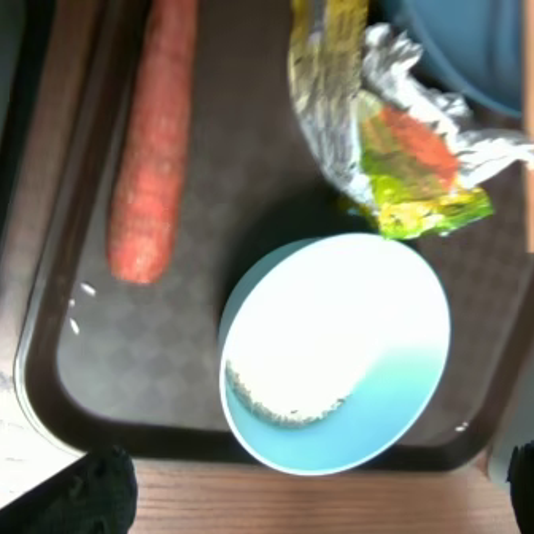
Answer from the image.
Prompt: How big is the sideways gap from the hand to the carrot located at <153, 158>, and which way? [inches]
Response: left 2.5in

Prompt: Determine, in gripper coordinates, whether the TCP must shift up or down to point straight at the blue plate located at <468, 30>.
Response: up

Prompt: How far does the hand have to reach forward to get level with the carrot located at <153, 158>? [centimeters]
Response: approx. 13.1cm

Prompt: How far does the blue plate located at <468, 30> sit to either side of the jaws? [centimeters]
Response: right 7.9cm

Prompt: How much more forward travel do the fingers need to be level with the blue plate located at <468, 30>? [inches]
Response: approx. 9.2in

